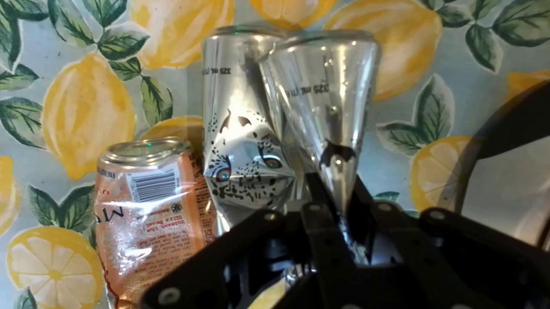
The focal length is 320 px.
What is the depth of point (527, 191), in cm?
18.4
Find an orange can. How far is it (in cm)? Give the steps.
Position in the image: (161, 177)
Endpoints: (94, 230), (215, 214)
Apparent size = √((215 − 94)² + (230 − 214)²) = 122 px
Real size ≈ 7.9 cm
Depth = focal length × real size / apparent size = 320 × 7.9 / 122 = 20.7 cm
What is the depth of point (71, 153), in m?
0.239
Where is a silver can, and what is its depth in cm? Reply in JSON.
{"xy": [249, 174], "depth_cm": 19.4}
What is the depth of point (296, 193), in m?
0.197
